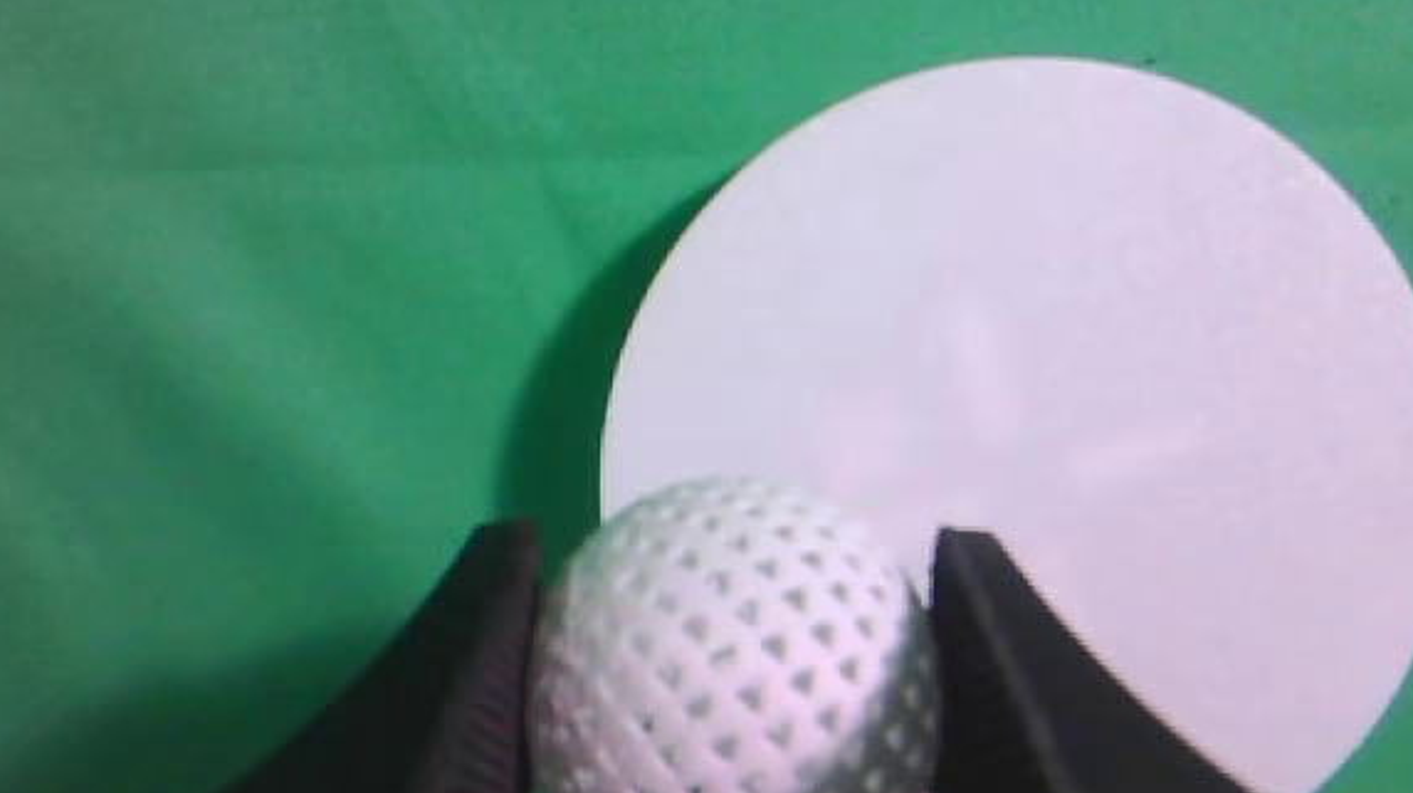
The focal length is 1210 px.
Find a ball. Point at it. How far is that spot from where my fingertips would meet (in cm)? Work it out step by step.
Where the fingertips would meet: pixel (744, 627), depth ≈ 12.0 cm
Ball: pixel (732, 692), depth ≈ 9.5 cm
Ahead = object depth − fingertip depth = 9.5 − 12.0 = -2.5 cm
Right of the fingertips ≈ -0.1 cm
Down from the fingertips ≈ -0.2 cm
Total distance = √(ahead² + right² + down²) = √((-2.5)² + (-0.1)² + (-0.2)²) = 2.5 cm
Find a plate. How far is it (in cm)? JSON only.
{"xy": [1043, 423], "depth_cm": 17.4}
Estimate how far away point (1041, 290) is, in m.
0.173
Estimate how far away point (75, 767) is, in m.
0.207
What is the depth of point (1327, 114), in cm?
17.4
